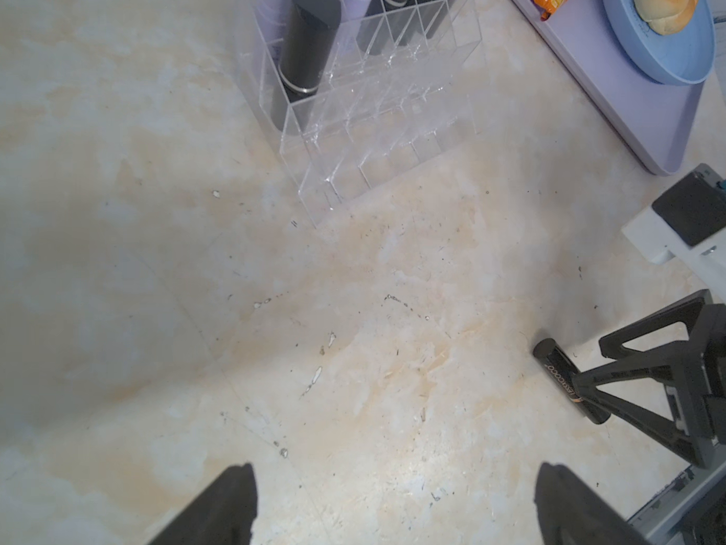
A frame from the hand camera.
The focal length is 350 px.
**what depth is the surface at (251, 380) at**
about 7.7 inches

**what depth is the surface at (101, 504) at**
about 6.5 inches

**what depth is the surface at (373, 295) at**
about 9.0 inches

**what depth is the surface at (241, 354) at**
about 7.7 inches

